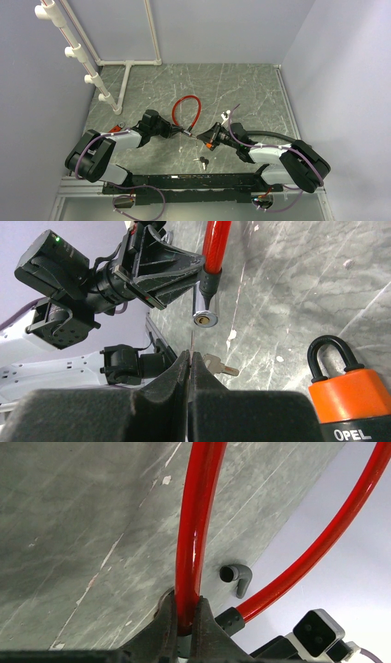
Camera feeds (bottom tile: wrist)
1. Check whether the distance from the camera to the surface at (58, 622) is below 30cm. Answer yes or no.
yes
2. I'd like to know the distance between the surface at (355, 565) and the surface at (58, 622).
71.9cm
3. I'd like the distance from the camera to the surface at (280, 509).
51.7cm
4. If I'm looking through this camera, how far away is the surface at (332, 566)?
70.5cm
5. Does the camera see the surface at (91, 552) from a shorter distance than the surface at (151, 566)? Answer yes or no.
yes
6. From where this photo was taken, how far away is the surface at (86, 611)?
17.3cm
